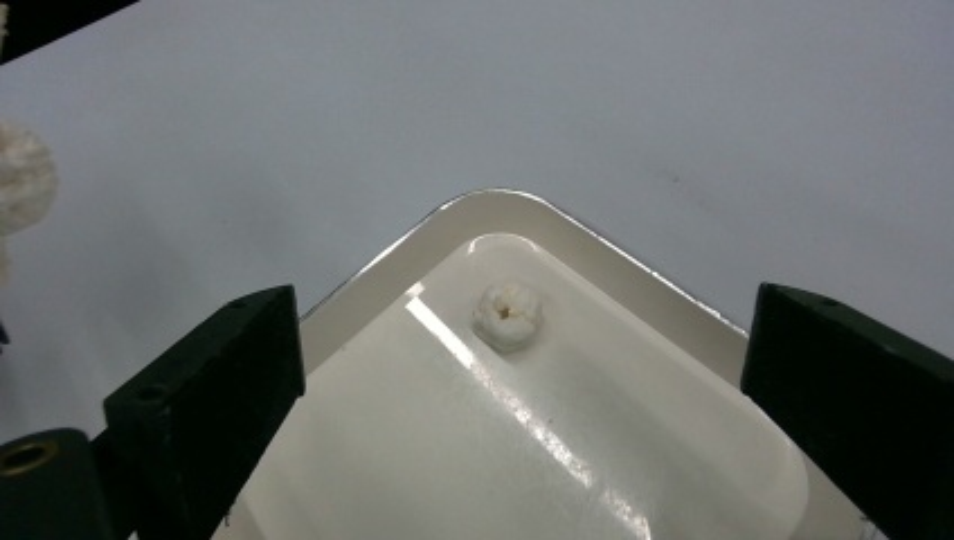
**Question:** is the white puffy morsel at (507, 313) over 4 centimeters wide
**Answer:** nope

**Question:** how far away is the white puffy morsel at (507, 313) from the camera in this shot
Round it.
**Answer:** 16 centimeters

